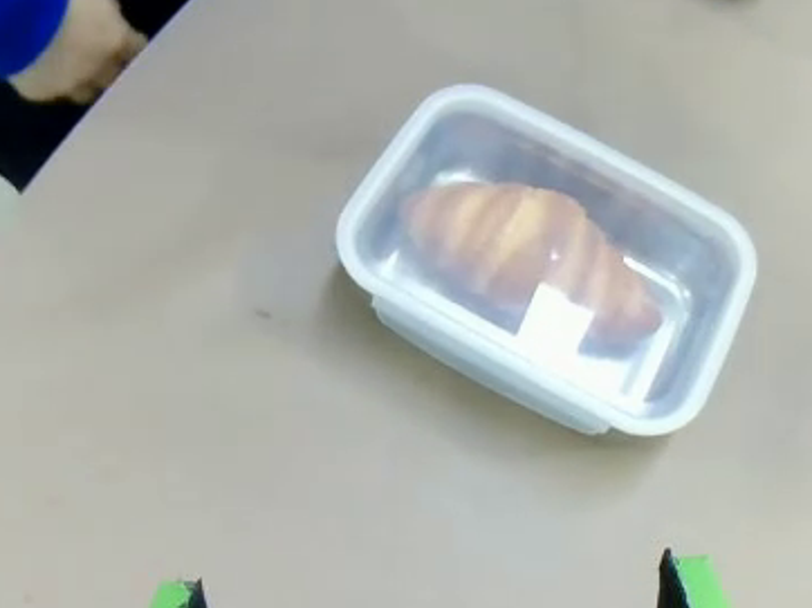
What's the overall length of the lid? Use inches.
7.7
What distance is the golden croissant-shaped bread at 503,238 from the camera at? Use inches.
16.0
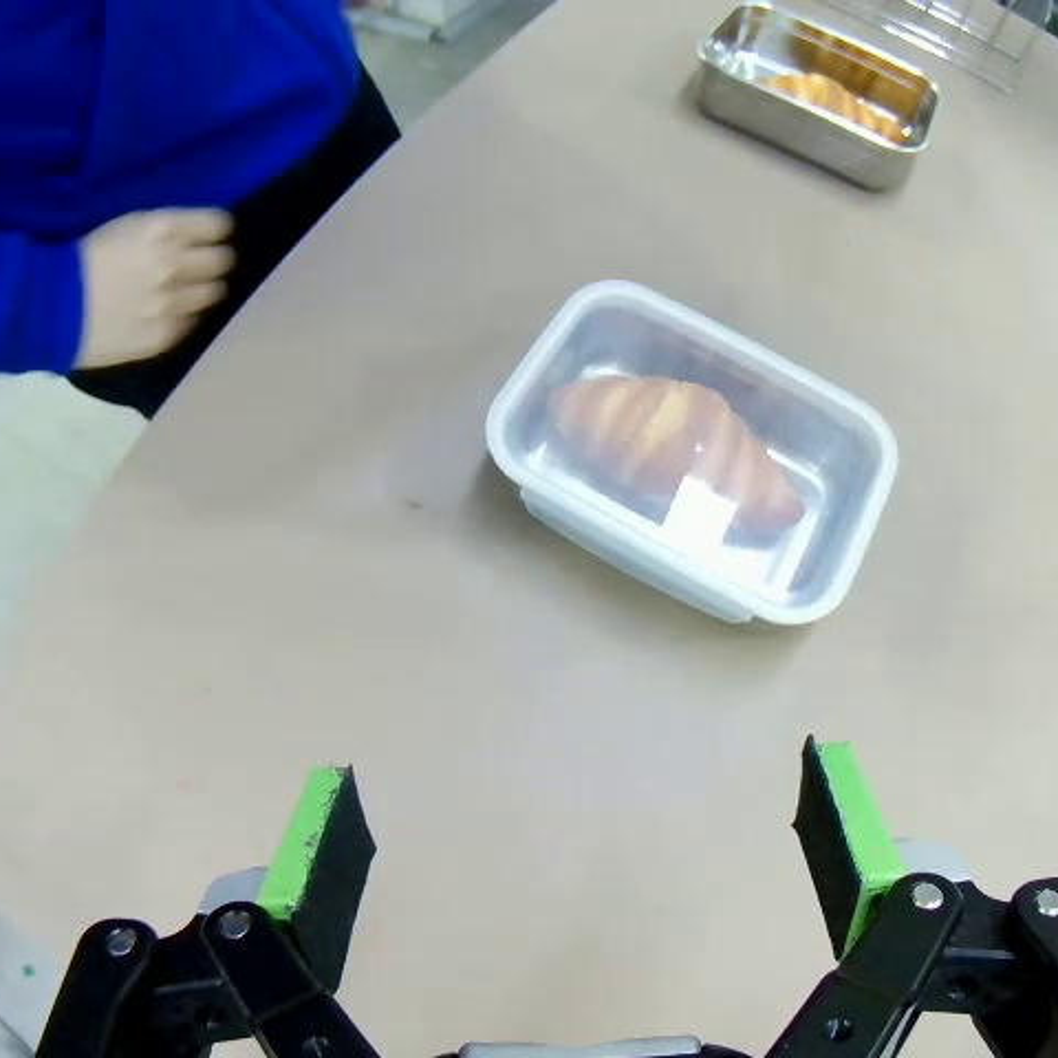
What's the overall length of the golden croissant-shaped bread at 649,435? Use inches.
5.2
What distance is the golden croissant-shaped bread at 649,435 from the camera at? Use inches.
16.0
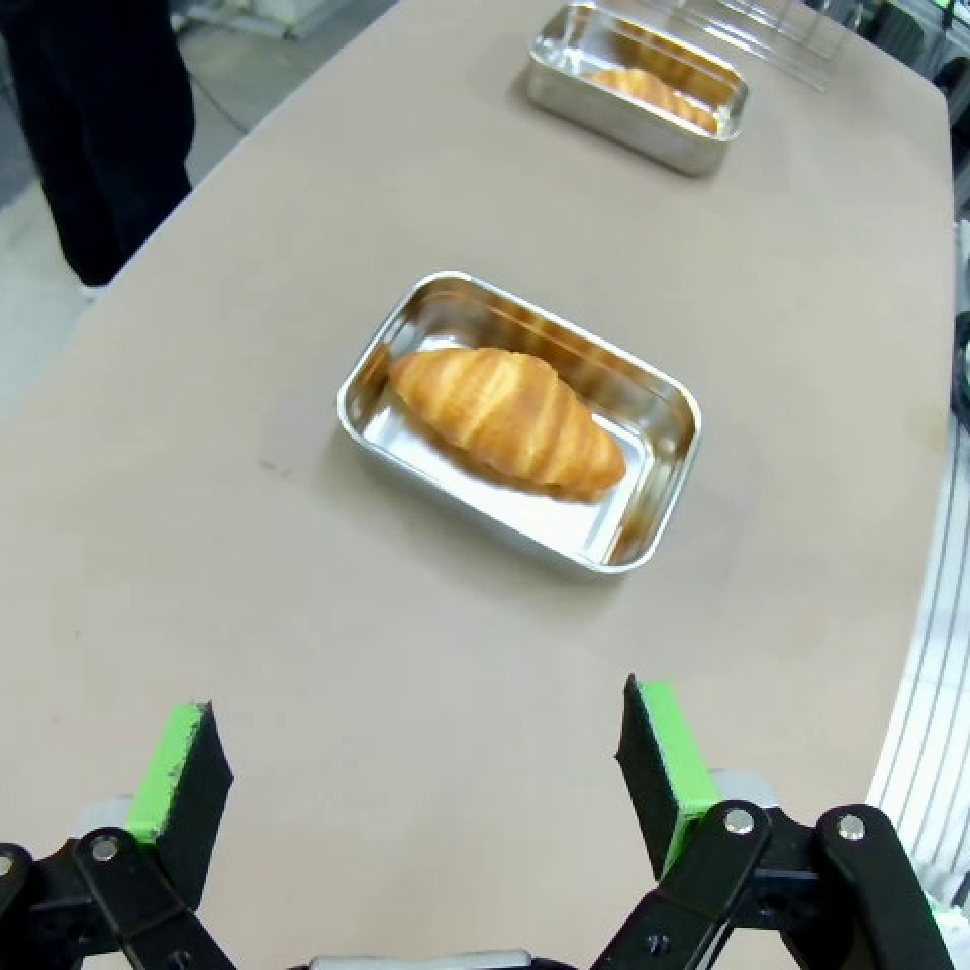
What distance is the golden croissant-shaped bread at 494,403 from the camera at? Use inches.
15.9
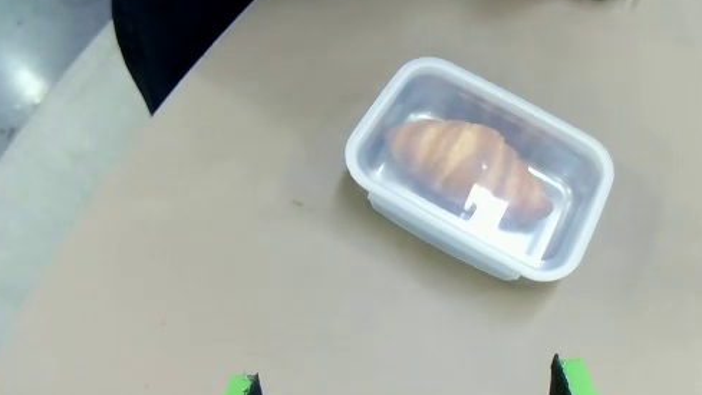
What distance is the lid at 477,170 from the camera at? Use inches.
15.8
